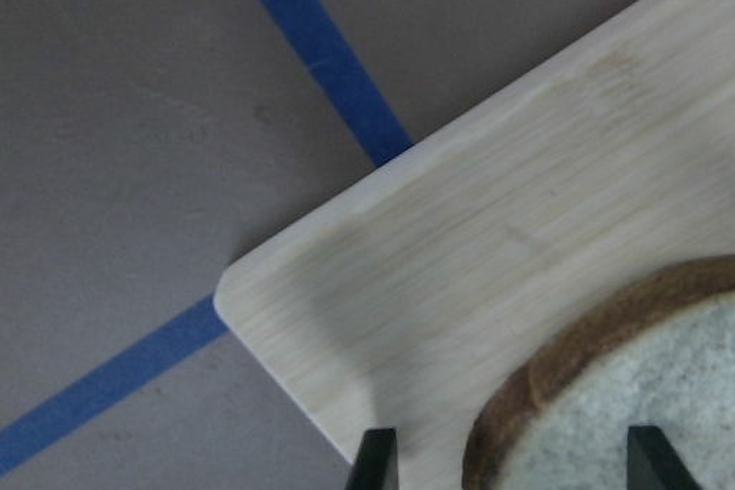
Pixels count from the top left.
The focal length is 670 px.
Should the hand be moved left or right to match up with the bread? The answer is right.
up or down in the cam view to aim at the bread I'd say up.
